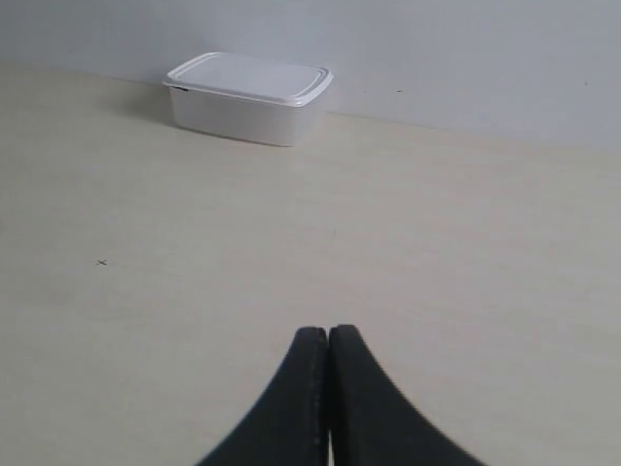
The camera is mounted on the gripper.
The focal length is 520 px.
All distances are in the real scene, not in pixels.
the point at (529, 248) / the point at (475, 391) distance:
18.1 centimetres.
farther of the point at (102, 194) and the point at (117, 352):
The point at (102, 194).
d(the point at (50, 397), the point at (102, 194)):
24.2 centimetres.
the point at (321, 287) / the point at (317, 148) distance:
25.0 centimetres.
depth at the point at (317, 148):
61.8 centimetres.
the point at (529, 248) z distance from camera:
46.6 centimetres.
